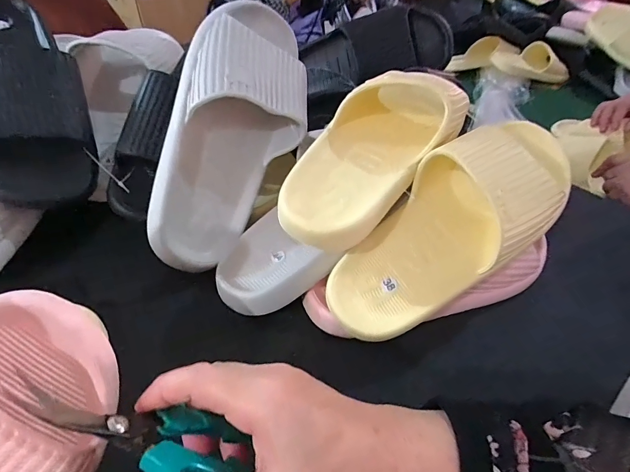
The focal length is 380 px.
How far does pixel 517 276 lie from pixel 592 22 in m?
1.25

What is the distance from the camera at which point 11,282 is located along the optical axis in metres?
0.34

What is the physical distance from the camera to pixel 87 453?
18.8 centimetres

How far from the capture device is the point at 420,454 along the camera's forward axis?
0.19 metres

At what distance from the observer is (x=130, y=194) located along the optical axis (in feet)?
1.18

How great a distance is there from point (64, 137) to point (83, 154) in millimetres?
21

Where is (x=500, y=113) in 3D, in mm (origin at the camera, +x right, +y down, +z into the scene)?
(419, -278, 851)

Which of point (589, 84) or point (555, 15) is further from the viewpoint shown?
point (555, 15)

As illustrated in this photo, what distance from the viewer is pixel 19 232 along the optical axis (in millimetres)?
349

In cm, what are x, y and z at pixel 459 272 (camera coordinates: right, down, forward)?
(11.6, 3.0, 30.3)

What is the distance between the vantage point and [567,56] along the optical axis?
1111 mm

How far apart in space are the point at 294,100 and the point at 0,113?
0.863ft

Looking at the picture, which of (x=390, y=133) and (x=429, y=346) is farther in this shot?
(x=390, y=133)

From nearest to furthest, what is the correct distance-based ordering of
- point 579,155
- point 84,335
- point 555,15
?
1. point 84,335
2. point 579,155
3. point 555,15

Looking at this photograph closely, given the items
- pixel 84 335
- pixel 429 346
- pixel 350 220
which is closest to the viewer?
pixel 84 335

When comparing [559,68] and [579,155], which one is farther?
[559,68]

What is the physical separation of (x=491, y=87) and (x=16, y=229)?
102.0 centimetres

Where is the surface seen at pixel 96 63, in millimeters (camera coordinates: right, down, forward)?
(-281, -222, 485)

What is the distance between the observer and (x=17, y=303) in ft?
0.63

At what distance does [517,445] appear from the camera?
199 millimetres

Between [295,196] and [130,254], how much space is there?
0.18 m

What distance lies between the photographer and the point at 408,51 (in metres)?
0.52

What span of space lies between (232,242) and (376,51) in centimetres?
38.0
